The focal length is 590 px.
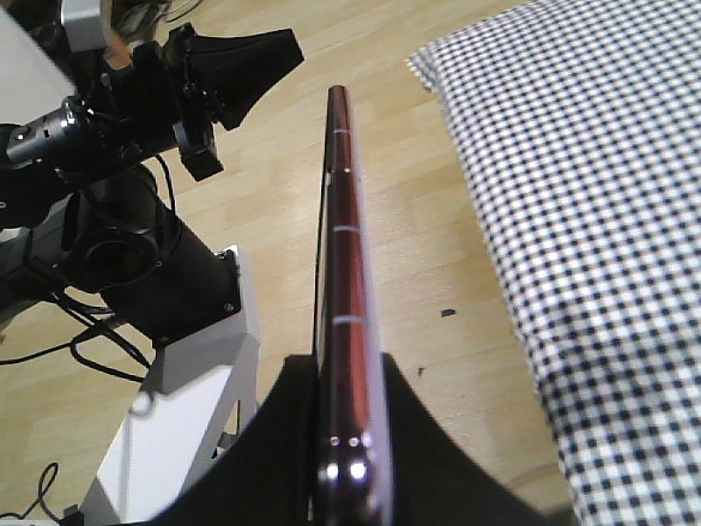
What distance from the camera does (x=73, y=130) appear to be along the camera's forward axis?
375mm

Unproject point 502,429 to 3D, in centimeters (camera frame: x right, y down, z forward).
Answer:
(29.3, 32.2, 116.4)

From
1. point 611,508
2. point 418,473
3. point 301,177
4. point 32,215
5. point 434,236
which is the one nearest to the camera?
point 418,473

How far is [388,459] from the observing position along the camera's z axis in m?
0.081

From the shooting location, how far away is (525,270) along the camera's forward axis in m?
0.754

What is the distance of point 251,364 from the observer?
1.827 feet

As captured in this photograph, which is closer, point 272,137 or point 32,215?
point 32,215

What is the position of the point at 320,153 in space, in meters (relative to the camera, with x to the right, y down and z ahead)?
(-0.094, -0.342, 1.849)

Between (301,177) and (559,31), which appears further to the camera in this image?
(301,177)

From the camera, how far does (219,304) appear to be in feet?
1.818

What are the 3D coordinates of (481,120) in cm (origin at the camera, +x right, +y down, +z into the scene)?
(20.8, -22.7, 94.8)

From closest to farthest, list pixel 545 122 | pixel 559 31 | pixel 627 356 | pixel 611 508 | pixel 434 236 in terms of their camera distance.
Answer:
1. pixel 611 508
2. pixel 627 356
3. pixel 545 122
4. pixel 559 31
5. pixel 434 236

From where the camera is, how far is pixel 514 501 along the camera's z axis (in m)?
0.069

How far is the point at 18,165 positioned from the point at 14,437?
155.7 centimetres

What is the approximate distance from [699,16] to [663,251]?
1.464 feet

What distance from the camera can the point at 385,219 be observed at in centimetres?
159.9

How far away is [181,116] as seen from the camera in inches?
14.82

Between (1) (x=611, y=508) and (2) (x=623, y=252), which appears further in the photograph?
(2) (x=623, y=252)

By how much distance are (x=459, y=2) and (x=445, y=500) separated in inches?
86.65

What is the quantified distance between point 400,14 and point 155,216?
1.912m

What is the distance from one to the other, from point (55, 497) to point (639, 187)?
4.850ft

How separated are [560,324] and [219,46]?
50.8 cm

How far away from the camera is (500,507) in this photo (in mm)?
68
